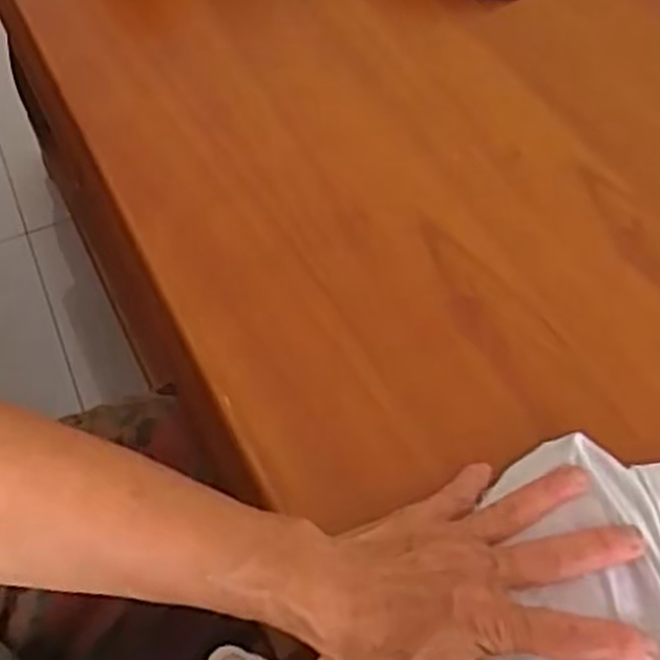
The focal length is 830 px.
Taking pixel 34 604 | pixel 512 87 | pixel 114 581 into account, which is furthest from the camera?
pixel 512 87

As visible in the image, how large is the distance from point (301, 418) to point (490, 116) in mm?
264

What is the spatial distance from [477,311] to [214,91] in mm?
245

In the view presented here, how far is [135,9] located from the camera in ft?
2.102

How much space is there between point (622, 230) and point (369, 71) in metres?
0.200

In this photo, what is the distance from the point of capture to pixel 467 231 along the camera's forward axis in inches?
21.52

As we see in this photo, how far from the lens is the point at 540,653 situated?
41.0 centimetres

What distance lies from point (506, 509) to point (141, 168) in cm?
31.2

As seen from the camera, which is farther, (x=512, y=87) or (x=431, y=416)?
(x=512, y=87)

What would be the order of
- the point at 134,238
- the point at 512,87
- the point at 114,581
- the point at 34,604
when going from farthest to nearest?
the point at 512,87, the point at 134,238, the point at 34,604, the point at 114,581

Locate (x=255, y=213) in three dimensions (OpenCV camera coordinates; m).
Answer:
(-0.049, -0.077, 0.540)

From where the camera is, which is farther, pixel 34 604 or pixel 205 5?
pixel 205 5

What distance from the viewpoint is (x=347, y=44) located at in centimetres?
61.2

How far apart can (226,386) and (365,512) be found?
0.101 meters

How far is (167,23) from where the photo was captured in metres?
0.631

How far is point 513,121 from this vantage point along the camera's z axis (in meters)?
0.596

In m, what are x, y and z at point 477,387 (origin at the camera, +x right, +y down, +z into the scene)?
(0.079, 0.028, 0.494)

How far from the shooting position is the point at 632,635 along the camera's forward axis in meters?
0.415

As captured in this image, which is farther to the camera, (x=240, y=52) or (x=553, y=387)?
(x=240, y=52)

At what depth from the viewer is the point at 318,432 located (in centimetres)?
47.6

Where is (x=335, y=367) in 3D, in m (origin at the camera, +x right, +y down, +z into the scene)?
(0.001, 0.019, 0.493)

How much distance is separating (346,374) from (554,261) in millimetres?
156

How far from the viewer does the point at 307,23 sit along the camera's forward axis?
0.623m
